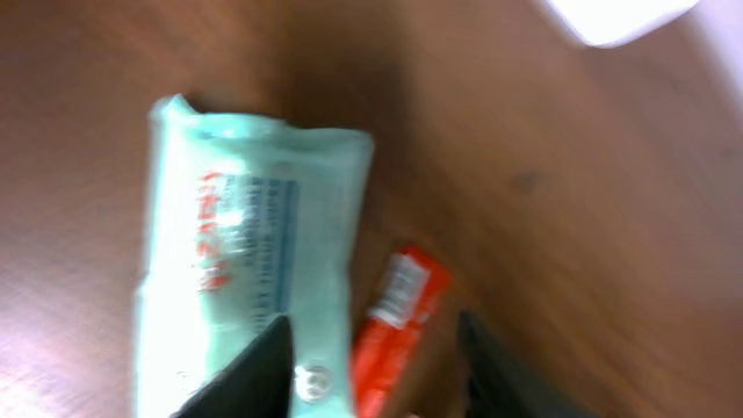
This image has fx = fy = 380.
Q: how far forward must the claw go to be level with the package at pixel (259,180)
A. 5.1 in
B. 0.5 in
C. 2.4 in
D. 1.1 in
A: C
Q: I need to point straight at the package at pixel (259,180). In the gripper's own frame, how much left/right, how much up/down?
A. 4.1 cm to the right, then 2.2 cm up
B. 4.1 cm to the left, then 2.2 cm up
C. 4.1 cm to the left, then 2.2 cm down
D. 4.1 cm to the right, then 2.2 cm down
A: B
